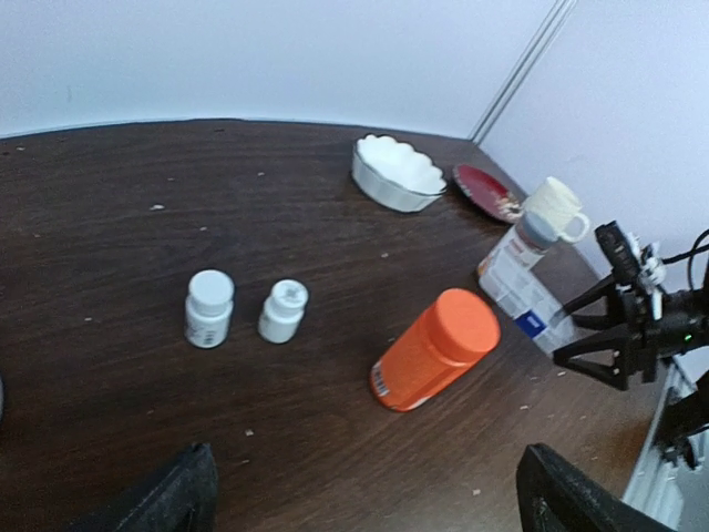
Query: Tell me whether the mug needs to go down or up in the image to reach the orange-capped bottle. Format: JSON
Result: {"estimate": "down"}
Query: Is the orange-capped bottle too big across to fit between gripper fingers set to 3cm? Format: JSON
Result: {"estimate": true}
Query: Looking at the orange-capped bottle, would the mug have to come closer to the camera or go farther from it to end up there? Format: JSON
Result: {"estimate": "closer"}
